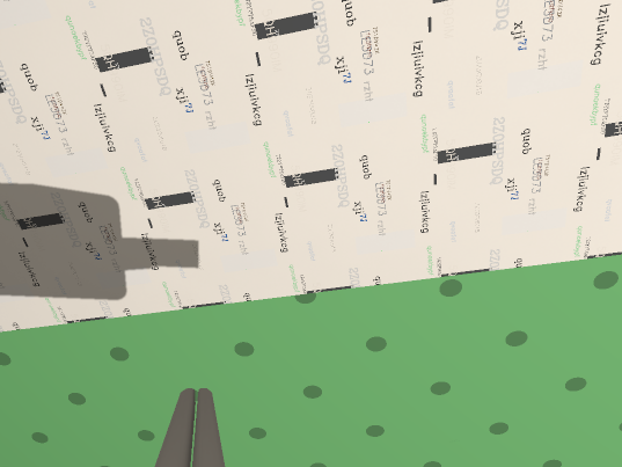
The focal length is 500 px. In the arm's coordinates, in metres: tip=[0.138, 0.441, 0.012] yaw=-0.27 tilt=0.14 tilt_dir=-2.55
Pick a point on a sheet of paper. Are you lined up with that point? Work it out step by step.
Sheet of paper: at (254, 100)
Going straight down, the gripper lands at: (222, 252)
Gap right in the picture ~ 0.011 m
Gap up in the picture ~ 0.062 m
Picture right, in the arm's axes = (cos(yaw), sin(yaw)) = (cos(-0.27), sin(-0.27)) = (0.964, -0.267)
Picture up, in the arm's axes = (-sin(yaw), cos(yaw)) = (0.267, 0.964)
Move = gap right * picture right + gap up * picture up = 0.011 * (0.964, -0.267) + 0.062 * (0.267, 0.964) = (0.027, 0.057) m
Goal = tip + move = (0.138, 0.441) + (0.027, 0.057) = (0.165, 0.498) m
Distance to move = sqrt(0.027**2 + 0.057**2) = 0.063 m
Lined up (within 0.02 m)? 0.063 >= 0.02, so no
